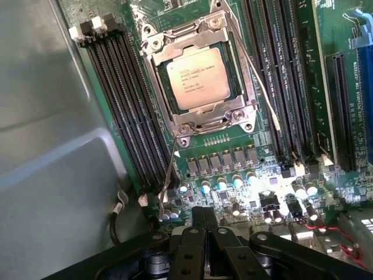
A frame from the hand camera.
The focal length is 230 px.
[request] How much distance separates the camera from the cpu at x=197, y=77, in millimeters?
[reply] From the viewpoint of this photo, the cpu at x=197, y=77 is 176 millimeters away.
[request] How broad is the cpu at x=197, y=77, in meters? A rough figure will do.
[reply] Edge to edge, the cpu at x=197, y=77 spans 0.04 meters.
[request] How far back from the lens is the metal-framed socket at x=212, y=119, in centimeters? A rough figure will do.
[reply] The z-distance from the camera to the metal-framed socket at x=212, y=119 is 19 centimeters.
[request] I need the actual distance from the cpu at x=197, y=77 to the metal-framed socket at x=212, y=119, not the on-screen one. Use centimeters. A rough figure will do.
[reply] The straight-line distance between the cpu at x=197, y=77 and the metal-framed socket at x=212, y=119 is 3 centimeters.
